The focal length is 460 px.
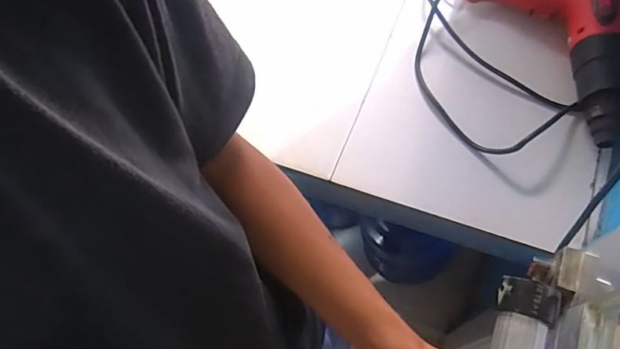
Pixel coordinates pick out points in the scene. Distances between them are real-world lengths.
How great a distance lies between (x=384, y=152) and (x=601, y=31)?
0.292 meters

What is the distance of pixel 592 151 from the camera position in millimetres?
499

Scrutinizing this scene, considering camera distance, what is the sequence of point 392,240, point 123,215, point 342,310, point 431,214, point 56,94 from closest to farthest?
point 56,94
point 123,215
point 342,310
point 431,214
point 392,240

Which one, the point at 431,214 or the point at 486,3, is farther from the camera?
the point at 486,3

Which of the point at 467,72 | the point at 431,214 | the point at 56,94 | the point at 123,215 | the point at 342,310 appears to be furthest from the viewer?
the point at 467,72

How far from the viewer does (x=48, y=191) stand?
19.5 cm

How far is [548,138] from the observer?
1.727ft

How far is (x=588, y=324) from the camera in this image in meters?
0.292

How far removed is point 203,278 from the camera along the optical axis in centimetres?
27.4

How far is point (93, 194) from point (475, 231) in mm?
410

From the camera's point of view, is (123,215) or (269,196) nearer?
(123,215)

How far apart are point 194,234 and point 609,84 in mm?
461

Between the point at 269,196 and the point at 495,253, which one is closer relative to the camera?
the point at 269,196

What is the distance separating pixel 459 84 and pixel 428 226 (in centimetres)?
19.4

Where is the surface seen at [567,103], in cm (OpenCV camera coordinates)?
(31.1, -8.7, 51.6)

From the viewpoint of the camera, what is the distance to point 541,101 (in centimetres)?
53.2

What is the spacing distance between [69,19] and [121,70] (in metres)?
0.035

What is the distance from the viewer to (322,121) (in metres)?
0.629

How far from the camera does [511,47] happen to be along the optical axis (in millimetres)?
558

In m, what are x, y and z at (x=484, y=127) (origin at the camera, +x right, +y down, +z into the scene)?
(0.233, -0.063, 0.587)

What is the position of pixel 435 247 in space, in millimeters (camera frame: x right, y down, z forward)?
(269, 155, 942)

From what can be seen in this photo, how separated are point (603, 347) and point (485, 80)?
14.47 inches

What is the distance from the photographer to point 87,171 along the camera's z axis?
20.6cm
